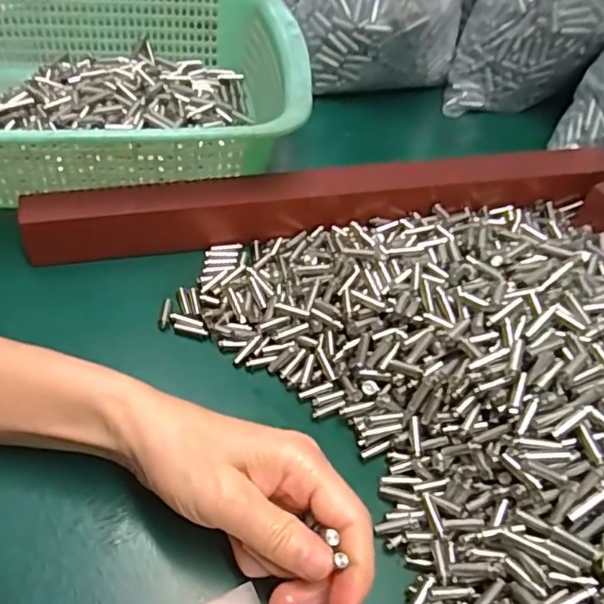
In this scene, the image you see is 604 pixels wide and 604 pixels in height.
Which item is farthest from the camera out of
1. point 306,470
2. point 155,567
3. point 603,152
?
point 603,152

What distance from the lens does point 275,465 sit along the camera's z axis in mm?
234

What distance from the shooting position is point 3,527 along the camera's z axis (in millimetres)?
255

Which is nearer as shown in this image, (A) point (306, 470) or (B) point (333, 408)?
(A) point (306, 470)

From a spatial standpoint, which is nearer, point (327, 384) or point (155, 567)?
point (155, 567)

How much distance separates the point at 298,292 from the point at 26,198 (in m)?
0.178

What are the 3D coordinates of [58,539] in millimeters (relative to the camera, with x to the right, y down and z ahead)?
(-118, 115, 258)

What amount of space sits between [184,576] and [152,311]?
16.0 centimetres

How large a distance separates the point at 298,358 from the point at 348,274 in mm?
59

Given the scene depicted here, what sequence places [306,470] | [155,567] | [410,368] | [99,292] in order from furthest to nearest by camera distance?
[99,292] > [410,368] > [155,567] > [306,470]

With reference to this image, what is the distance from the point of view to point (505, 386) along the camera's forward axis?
29.9 centimetres

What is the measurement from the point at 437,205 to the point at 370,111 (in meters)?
0.169

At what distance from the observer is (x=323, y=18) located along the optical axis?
49.5 cm

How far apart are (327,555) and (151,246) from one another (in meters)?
0.242

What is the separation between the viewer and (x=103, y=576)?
251 mm

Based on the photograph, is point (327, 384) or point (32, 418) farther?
point (327, 384)

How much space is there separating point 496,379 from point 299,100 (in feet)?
0.672

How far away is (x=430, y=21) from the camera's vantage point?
0.487 m

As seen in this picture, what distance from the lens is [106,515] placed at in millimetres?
270

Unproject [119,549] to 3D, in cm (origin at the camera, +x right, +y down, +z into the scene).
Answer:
(-8.9, 12.0, 26.1)

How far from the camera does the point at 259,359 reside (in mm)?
340

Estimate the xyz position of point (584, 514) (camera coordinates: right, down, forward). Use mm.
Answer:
(121, 95, 263)

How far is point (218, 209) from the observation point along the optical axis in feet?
1.232
